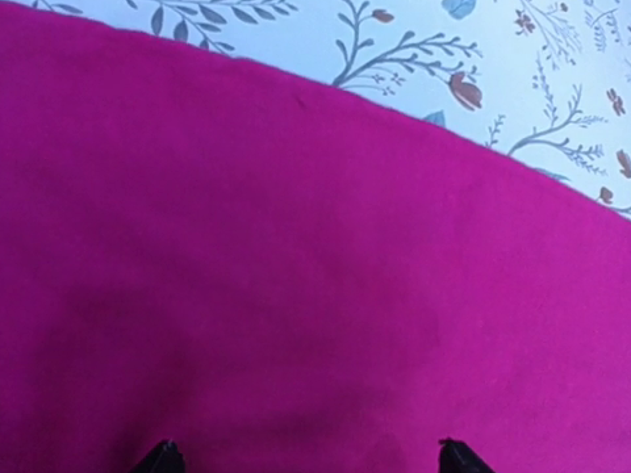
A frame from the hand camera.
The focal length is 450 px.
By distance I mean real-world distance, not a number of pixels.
Input: Checking: how far is pixel (521,62) from pixel (364,13)?
Output: Roughly 7.8 cm.
Input: Estimate the camera's range to pixel (561,145).
Output: The camera is 17.1 cm from pixel (561,145).
Input: Need to know if pixel (521,62) is further from the camera than pixel (384,139). Reply YES or NO.
Output: YES
Input: Estimate depth: pixel (600,260).
Output: Pixel (600,260) sits about 16.0 cm away.
